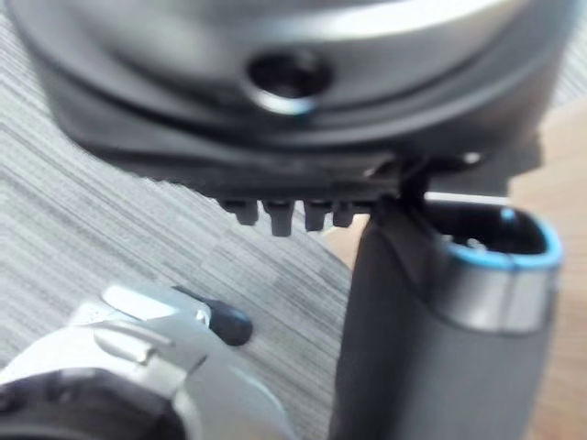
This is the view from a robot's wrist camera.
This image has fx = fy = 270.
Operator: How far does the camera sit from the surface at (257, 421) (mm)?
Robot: 125mm
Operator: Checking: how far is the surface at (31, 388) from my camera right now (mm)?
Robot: 78mm
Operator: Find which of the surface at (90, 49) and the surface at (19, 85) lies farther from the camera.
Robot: The surface at (19, 85)
